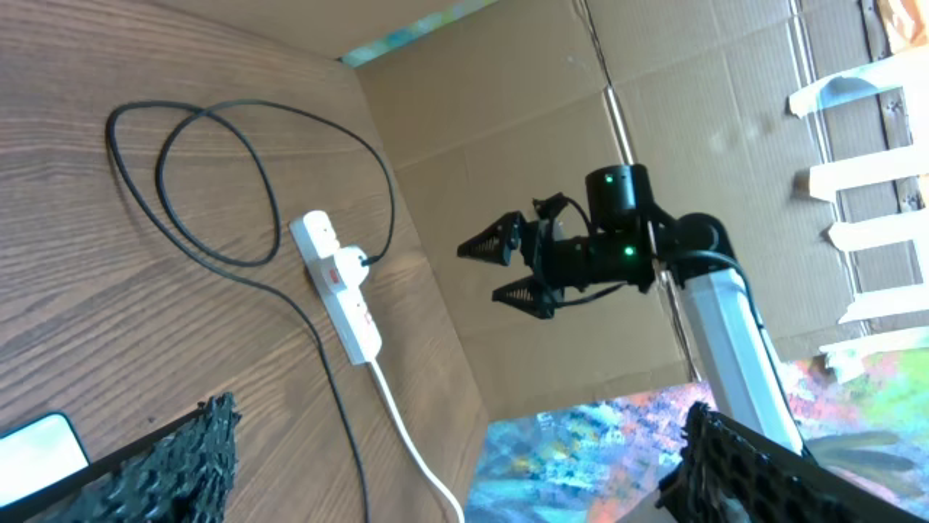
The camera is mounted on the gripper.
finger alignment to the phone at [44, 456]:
Left 251 mm, down 155 mm.
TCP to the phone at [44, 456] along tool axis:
128 mm.
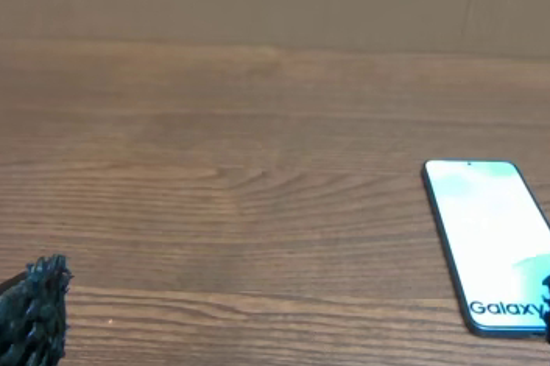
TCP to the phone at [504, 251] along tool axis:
181 mm.
